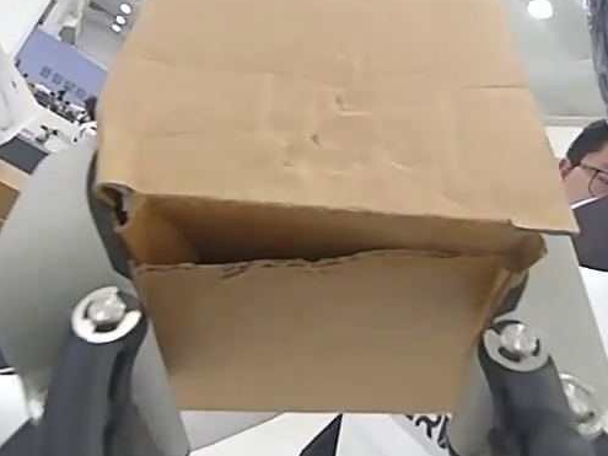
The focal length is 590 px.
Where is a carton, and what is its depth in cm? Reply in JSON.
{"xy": [318, 117], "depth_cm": 10.8}
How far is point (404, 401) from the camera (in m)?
0.128
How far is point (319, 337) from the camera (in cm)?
11.3
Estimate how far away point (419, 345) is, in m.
0.116
